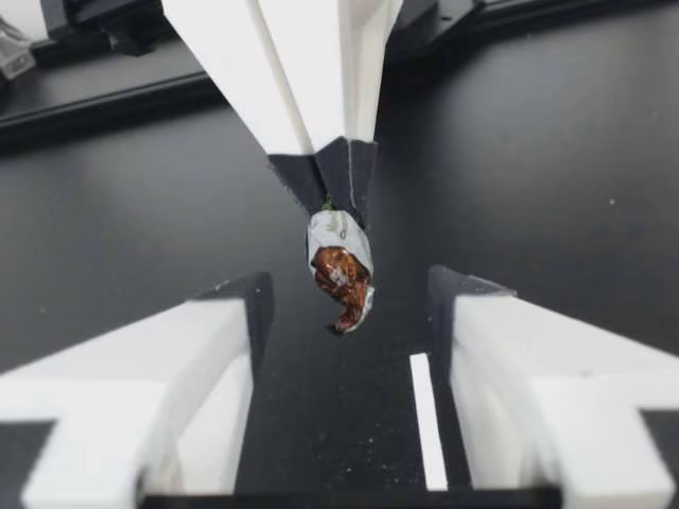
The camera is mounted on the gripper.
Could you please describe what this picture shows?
A white gripper with dark tips holds a small, shiny silver and reddish-brown item above a black surface, with the white, dark-tipped fingers of another gripper in the foreground.

Range to the strip located at (427,419) in millimeters? Roughly is fine.
335 mm.

Is the gap between the camera and the surface at (230,213) smaller than 840 mm?
Yes.

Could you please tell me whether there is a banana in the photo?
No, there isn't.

How far is the surface at (590,253) from me, looking through this camera in millimeters? Roughly is fine.
387 mm.

